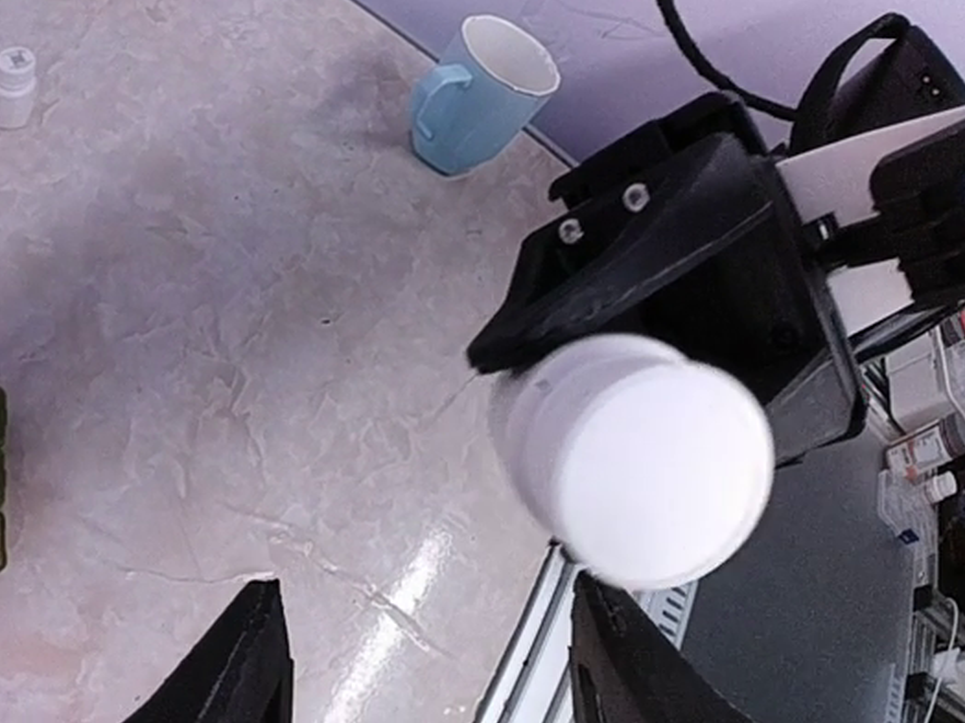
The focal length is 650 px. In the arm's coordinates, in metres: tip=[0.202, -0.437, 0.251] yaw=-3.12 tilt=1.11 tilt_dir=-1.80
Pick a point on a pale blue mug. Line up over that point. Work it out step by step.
Pale blue mug: pixel (487, 56)
Spot straight below the gripper: (430, 608)
Error right in the image ~ 0.125 m
Error up in the image ~ 0.388 m
Image right, in the arm's axes = (cos(yaw), sin(yaw)) = (cos(-3.12), sin(-3.12)) = (-1.000, -0.022)
Image up, in the arm's axes = (-sin(yaw), cos(yaw)) = (0.022, -1.000)
Move = error right * image right + error up * image up = 0.125 * (-1.000, -0.022) + 0.388 * (0.022, -1.000) = (-0.116, -0.391) m
New position = tip + move = (0.202, -0.437) + (-0.116, -0.391) = (0.086, -0.828) m
Length of the move = sqrt((-0.116)**2 + (-0.391)**2) = 0.408 m
Lined up to begin with (within 0.02 m)? 0.408 >= 0.02, so no
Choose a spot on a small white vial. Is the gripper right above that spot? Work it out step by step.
Small white vial: pixel (11, 83)
Spot straight below the gripper: (430, 608)
Error right in the image ~ -0.179 m
Error up in the image ~ 0.278 m
Image right, in the arm's axes = (cos(yaw), sin(yaw)) = (cos(-3.12), sin(-3.12)) = (-1.000, -0.022)
Image up, in the arm's axes = (-sin(yaw), cos(yaw)) = (0.022, -1.000)
Move = error right * image right + error up * image up = -0.179 * (-1.000, -0.022) + 0.278 * (0.022, -1.000) = (0.185, -0.274) m
New position = tip + move = (0.202, -0.437) + (0.185, -0.274) = (0.387, -0.711) m
Length of the move = sqrt(0.185**2 + (-0.274)**2) = 0.331 m
Lined up (within 0.02 m)? 0.331 >= 0.02, so no
